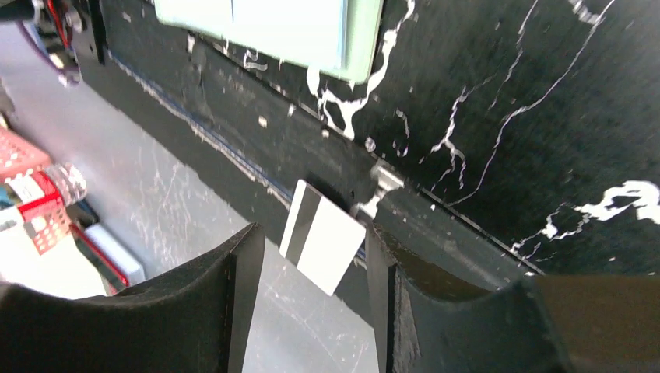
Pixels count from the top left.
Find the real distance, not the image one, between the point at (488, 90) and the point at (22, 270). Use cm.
81.9 centimetres
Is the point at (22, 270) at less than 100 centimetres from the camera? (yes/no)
yes
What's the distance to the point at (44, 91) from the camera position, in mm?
446 millimetres
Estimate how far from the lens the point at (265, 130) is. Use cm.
22.3 centimetres
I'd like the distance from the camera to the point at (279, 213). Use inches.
9.7 inches
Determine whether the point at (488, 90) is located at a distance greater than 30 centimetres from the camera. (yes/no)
no
